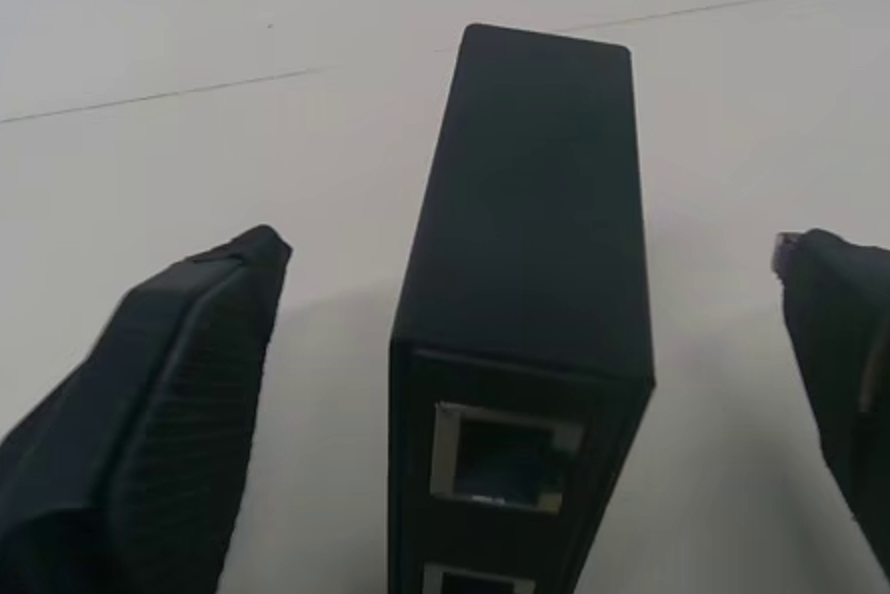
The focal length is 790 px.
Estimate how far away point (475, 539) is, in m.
0.079
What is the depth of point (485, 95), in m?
0.098
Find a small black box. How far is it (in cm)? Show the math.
Pixel: (527, 309)
Edge pixels: (394, 325), (653, 364)
Size in pixels = sqrt((653 - 394)**2 + (364 - 325)**2) = 262 px
Actual size ~ 2.2 cm
Depth = focal length * actual size / size in pixels = 790 * 2.2 / 262 = 6.6 cm
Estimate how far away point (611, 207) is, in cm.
8.3
